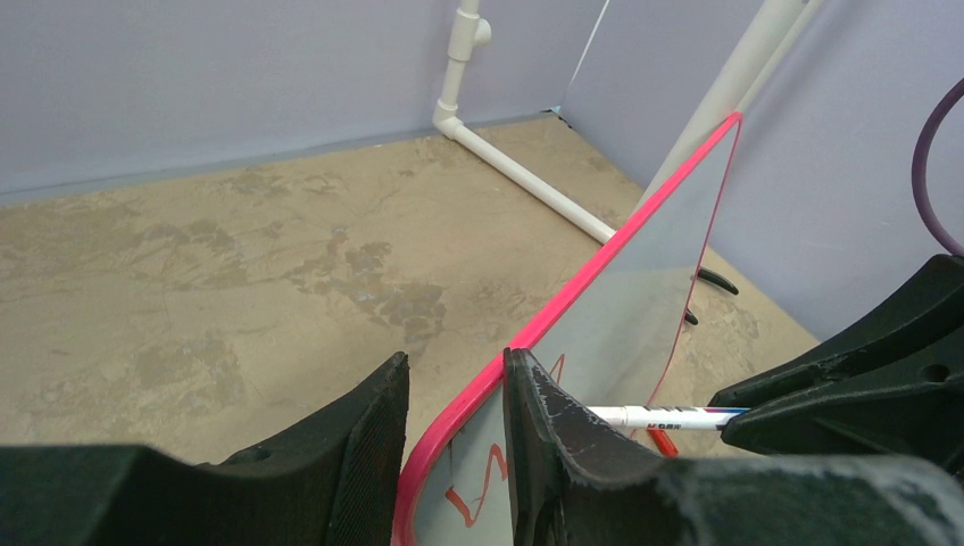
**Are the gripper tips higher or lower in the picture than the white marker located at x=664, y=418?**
higher

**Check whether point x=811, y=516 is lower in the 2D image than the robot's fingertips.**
yes

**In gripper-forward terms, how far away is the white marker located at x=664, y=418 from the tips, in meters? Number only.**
0.015

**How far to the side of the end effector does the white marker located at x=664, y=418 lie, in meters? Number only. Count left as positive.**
-0.085

